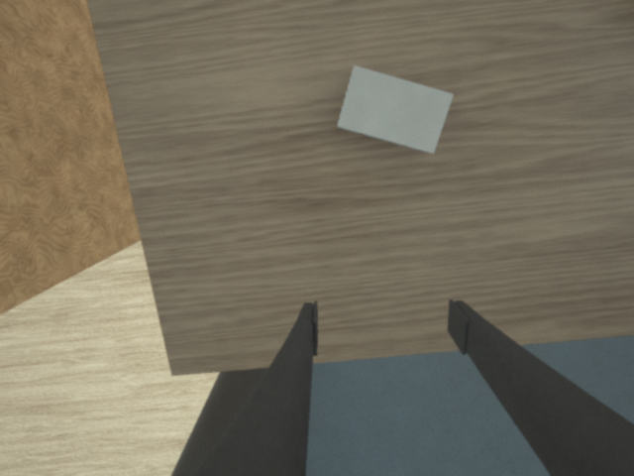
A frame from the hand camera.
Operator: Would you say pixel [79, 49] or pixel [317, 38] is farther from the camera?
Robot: pixel [79, 49]
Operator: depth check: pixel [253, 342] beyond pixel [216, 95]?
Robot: Yes.
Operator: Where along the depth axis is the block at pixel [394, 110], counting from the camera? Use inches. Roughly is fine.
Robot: 9
